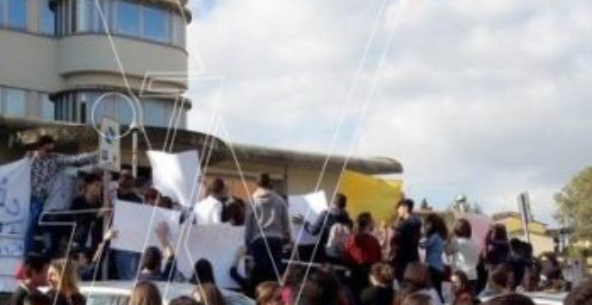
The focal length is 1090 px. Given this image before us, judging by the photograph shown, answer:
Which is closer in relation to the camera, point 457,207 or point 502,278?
point 502,278

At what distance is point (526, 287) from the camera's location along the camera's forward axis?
15201 mm

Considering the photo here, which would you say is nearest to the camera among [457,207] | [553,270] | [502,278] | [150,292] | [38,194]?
[150,292]

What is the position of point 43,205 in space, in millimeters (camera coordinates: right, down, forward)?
(-3161, 666, 13481)

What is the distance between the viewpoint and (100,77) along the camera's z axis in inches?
1231

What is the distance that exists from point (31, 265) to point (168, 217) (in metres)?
4.17

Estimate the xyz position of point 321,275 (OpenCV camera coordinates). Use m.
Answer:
(0.10, 0.51, 4.49)

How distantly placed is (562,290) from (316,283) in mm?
9729

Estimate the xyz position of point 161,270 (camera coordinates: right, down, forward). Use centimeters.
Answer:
(-136, 119, 1098)

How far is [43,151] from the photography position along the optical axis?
13.8 m

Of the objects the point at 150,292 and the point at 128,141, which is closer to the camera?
the point at 150,292

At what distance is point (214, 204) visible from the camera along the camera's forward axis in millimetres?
13284

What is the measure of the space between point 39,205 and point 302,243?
335 cm

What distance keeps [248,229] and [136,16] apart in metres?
21.0

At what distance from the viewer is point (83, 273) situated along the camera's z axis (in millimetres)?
11348

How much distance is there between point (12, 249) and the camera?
13133 mm

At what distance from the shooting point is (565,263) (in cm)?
2380

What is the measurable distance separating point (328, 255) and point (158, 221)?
7.06 ft

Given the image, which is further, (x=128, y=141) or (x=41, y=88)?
(x=41, y=88)

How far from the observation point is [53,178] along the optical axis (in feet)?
45.0

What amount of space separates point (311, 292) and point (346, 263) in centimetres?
841

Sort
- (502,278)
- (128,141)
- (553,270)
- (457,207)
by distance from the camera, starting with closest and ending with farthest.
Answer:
(502,278) < (553,270) < (128,141) < (457,207)

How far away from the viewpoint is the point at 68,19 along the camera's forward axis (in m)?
31.7
